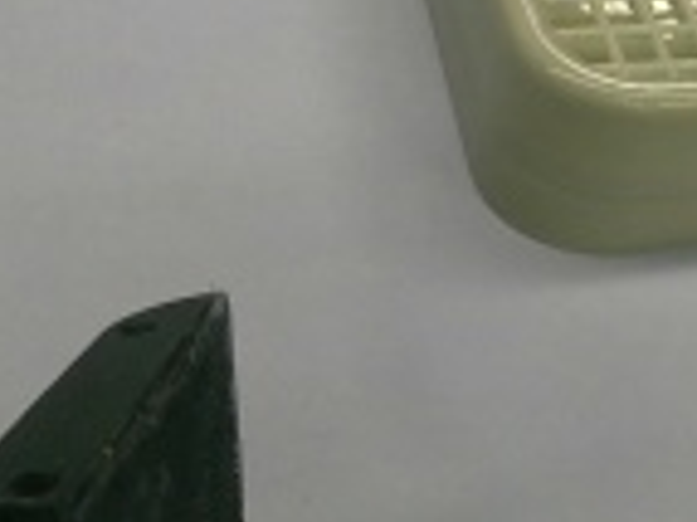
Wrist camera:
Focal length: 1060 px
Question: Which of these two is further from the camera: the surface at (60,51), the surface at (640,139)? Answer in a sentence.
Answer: Seen from the camera, of the surface at (60,51) and the surface at (640,139) the further one is the surface at (60,51).

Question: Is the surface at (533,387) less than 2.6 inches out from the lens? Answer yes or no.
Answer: no

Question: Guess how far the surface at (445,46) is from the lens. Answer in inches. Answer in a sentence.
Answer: Seen from the camera, the surface at (445,46) lies at a depth of 7.9 inches.

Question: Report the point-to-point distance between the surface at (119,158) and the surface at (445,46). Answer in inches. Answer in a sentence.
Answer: The surface at (119,158) and the surface at (445,46) are 2.5 inches apart.

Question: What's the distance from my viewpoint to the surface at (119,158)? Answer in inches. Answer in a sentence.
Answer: The surface at (119,158) sits 7.4 inches from the camera.

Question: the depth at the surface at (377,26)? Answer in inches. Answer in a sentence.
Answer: The depth of the surface at (377,26) is 8.3 inches.

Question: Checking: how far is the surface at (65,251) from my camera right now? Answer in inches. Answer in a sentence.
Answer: From the look of it, the surface at (65,251) is 7.0 inches from the camera.

